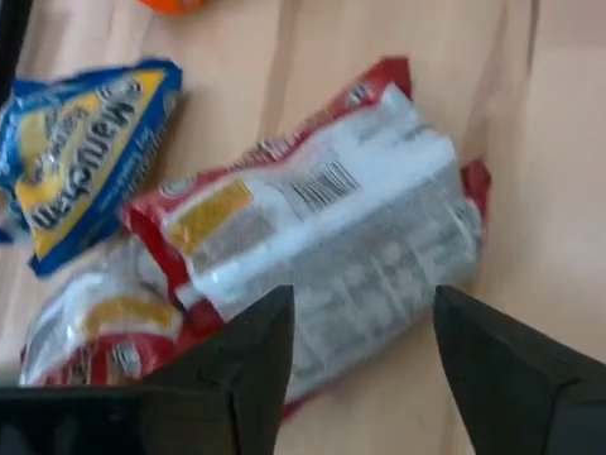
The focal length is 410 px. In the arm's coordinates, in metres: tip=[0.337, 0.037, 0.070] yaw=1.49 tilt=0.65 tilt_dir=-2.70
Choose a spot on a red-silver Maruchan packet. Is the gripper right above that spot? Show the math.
Red-silver Maruchan packet: pixel (325, 240)
Where the gripper would land: (403, 307)
Offset right in the image ~ -0.023 m
Offset up in the image ~ 0.024 m
Image right, in the arm's axes = (cos(yaw), sin(yaw)) = (cos(1.49), sin(1.49)) = (0.081, 0.997)
Image up, in the arm's axes = (-sin(yaw), cos(yaw)) = (-0.997, 0.081)
Move = offset right * image right + offset up * image up = -0.023 * (0.081, 0.997) + 0.024 * (-0.997, 0.081) = (-0.026, -0.021) m
Target = tip + move = (0.337, 0.037) + (-0.026, -0.021) = (0.311, 0.016) m
Length of the move = sqrt((-0.026)**2 + (-0.021)**2) = 0.033 m
Lined up (within 0.02 m)? 0.033 >= 0.02, so no
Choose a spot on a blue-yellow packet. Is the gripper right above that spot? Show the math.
Blue-yellow packet: pixel (73, 157)
Where the gripper would land: (403, 307)
Offset right in the image ~ -0.151 m
Offset up in the image ~ 0.072 m
Image right, in the arm's axes = (cos(yaw), sin(yaw)) = (cos(1.49), sin(1.49)) = (0.081, 0.997)
Image up, in the arm's axes = (-sin(yaw), cos(yaw)) = (-0.997, 0.081)
Move = offset right * image right + offset up * image up = -0.151 * (0.081, 0.997) + 0.072 * (-0.997, 0.081) = (-0.084, -0.145) m
Target = tip + move = (0.337, 0.037) + (-0.084, -0.145) = (0.253, -0.108) m
Length of the move = sqrt((-0.084)**2 + (-0.145)**2) = 0.168 m
Lined up (within 0.02 m)? 0.168 >= 0.02, so no
